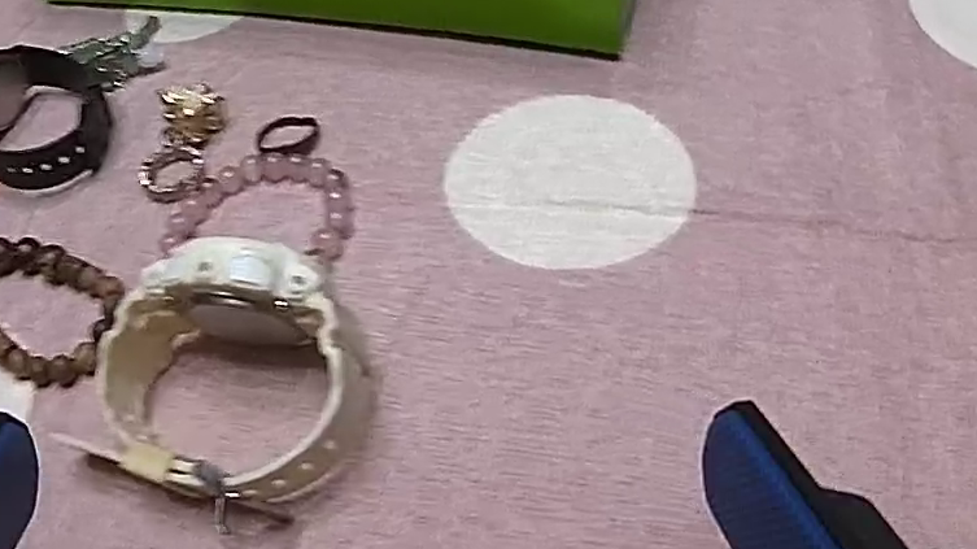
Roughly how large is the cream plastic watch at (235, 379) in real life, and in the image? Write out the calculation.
Physical size: about 6.1 cm
Endpoints: (170, 490), (307, 257)
Size in the image = sqrt((307 - 170)^2 + (490 - 257)^2) = 270 px
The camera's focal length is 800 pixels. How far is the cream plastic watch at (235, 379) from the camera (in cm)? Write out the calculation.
Distance from the camera = focal length * physical size / size in the image = 800 * 6.1 / 270 = 18.1 cm
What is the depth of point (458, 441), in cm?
17.9
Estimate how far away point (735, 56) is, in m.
0.249
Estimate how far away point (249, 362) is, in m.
0.205
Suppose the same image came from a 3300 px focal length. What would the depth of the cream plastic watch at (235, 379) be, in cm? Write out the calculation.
Distance from the camera = focal length * physical size / size in the image = 3300 * 6.1 / 270 = 74.6 cm
